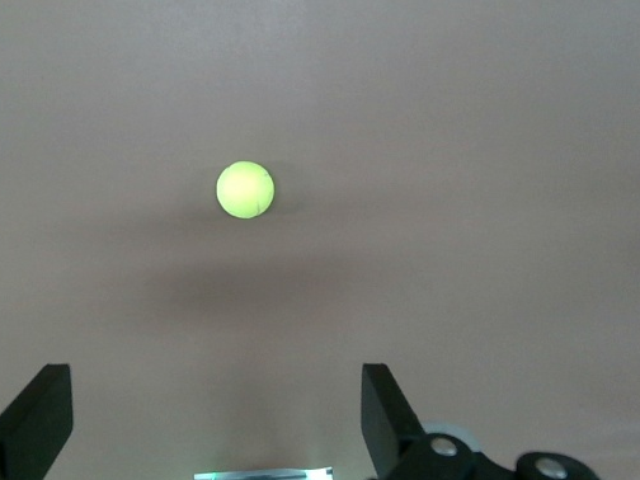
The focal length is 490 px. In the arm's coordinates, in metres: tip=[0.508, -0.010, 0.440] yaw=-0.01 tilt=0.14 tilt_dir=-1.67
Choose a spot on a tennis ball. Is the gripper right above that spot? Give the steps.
Tennis ball: at (246, 183)
Spot straight below the gripper: (244, 160)
Error right in the image: about 0.003 m
Error up in the image: about -0.022 m
Image right, in the arm's axes = (cos(yaw), sin(yaw)) = (cos(-0.01), sin(-0.01)) = (1.000, -0.010)
Image up, in the arm's axes = (-sin(yaw), cos(yaw)) = (0.010, 1.000)
Move = error right * image right + error up * image up = 0.003 * (1.000, -0.010) + (-0.022) * (0.010, 1.000) = (0.003, -0.022) m
New position = tip + move = (0.508, -0.010) + (0.003, -0.022) = (0.511, -0.032) m
Distance to move = sqrt(0.003^2 + (-0.022)^2) = 0.022 m
Lined up (within 0.02 m)? 0.022 >= 0.02, so no
